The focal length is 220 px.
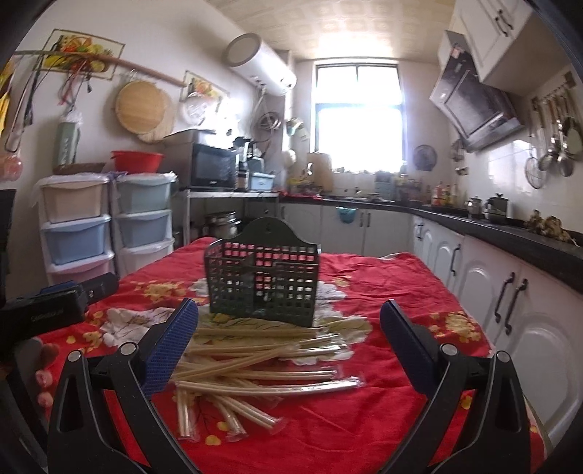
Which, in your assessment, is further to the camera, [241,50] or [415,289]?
[241,50]

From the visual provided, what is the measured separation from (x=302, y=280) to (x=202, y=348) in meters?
0.168

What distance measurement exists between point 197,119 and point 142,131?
0.523 m

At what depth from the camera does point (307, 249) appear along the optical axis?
0.377 metres

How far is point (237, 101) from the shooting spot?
186.5cm

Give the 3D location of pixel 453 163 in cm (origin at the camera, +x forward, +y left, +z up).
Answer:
(181.2, -174.7, 81.4)

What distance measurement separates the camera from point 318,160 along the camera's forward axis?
246.1 centimetres

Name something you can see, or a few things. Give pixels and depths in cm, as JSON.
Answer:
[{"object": "red floral cloth", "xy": [364, 419], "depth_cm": 15.5}]

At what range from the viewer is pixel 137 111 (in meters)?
0.929

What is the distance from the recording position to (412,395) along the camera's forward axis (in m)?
0.174

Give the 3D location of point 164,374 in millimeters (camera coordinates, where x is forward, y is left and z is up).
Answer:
(67, 50, -54)

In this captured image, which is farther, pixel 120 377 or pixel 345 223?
pixel 345 223

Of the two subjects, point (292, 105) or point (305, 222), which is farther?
point (292, 105)

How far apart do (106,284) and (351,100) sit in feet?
9.763

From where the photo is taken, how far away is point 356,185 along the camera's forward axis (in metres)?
2.392

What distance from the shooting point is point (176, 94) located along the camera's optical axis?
47.21 inches

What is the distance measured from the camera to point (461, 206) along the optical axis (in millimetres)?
1622

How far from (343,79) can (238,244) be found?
9.719 feet
